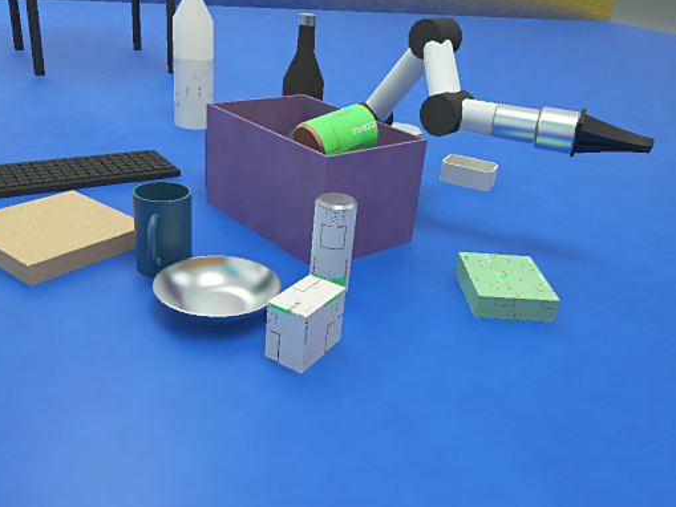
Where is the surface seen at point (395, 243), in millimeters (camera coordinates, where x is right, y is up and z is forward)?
(91, 16, 1033)

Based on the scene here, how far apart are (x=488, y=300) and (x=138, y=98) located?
4.007ft

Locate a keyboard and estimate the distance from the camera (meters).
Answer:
(40,177), 1.124 meters

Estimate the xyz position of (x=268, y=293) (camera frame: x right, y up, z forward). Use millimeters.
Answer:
(-87, -51, 826)

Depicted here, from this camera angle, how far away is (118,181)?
1.163 metres

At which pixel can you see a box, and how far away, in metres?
(505,287), 0.869 metres

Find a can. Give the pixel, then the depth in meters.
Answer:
[339, 132], 0.929 meters

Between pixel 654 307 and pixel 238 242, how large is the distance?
0.618m

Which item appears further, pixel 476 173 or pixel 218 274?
pixel 476 173

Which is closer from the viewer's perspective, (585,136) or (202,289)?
(202,289)

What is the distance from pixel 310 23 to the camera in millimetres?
1153

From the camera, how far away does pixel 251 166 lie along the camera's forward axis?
1.000 m

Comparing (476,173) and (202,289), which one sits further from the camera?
(476,173)

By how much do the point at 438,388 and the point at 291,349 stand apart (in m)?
0.167

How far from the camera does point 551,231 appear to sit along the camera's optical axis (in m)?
1.155

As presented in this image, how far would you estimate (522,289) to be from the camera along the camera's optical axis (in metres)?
0.867

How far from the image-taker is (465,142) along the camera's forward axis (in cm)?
163.5

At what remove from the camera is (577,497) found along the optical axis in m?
0.583

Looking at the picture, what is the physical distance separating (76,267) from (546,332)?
626 millimetres

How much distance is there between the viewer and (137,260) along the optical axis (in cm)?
88.0
